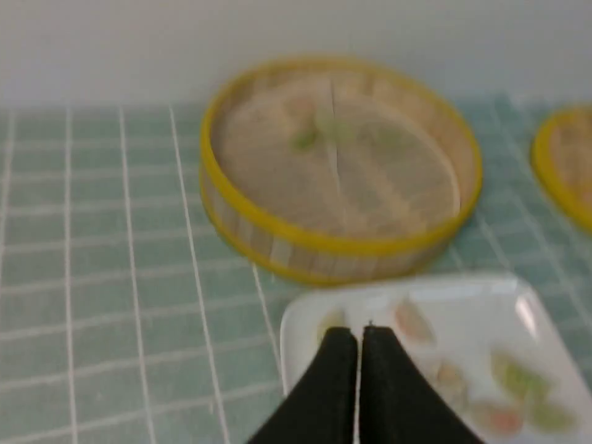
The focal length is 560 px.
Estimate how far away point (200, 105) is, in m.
0.584
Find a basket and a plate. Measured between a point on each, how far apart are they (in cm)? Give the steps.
Basket: at (339, 173), depth ≈ 52.7 cm
Plate: at (482, 313), depth ≈ 48.3 cm
Gap in the image plane ≈ 17.7 cm
Depth gap = 52.7 − 48.3 = 4.4 cm
Straight-line distance = √(gap in the image plane² + depth gap²) = √(17.7² + 4.4²) = 18.2 cm
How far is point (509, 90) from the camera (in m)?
0.716
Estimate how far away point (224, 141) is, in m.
0.521
